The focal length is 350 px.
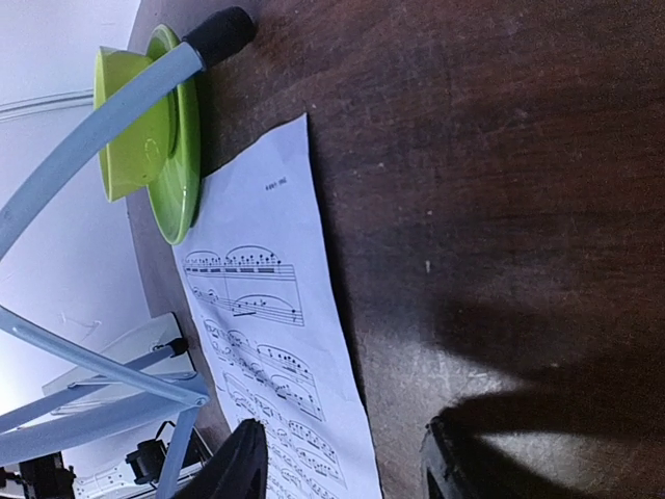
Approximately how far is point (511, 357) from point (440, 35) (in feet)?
0.240

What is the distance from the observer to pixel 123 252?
0.699 m

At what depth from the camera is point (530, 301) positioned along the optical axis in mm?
65

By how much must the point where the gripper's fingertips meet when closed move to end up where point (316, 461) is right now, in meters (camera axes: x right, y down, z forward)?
(-0.013, 0.060, 0.073)

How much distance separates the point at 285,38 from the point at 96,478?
2.695ft

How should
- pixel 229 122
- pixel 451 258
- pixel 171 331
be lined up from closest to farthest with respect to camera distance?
pixel 451 258
pixel 229 122
pixel 171 331

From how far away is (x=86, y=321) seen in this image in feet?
2.121

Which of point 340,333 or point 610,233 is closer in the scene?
point 610,233

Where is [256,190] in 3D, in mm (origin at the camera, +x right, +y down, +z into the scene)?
(-35, -24, 147)

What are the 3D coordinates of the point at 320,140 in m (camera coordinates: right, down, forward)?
(-0.005, -0.033, 0.106)

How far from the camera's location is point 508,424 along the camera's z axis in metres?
0.072

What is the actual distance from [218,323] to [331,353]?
130mm

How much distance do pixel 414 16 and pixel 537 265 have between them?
6.2 centimetres

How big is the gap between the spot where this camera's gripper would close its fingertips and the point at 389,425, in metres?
0.025

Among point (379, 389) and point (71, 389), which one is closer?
point (379, 389)

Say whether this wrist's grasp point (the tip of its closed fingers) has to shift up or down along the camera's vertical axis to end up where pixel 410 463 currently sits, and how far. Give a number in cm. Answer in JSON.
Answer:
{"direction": "down", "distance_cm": 2.0}

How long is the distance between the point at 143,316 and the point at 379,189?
0.810 m

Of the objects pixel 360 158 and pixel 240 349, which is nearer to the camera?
pixel 360 158

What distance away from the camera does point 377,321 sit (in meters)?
0.104

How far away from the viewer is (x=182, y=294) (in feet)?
1.081

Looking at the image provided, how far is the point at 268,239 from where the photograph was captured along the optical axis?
14.6 cm

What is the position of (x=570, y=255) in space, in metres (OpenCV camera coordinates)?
(0.043, 0.002, 0.056)

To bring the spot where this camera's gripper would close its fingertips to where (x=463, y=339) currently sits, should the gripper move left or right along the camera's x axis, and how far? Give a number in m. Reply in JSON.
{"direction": "right", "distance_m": 0.029}

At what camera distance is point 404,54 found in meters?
0.075

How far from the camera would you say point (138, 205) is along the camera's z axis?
48.6 cm

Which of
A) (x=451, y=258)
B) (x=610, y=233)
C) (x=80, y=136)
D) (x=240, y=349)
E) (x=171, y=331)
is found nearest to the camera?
(x=610, y=233)

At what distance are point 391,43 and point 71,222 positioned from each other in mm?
809
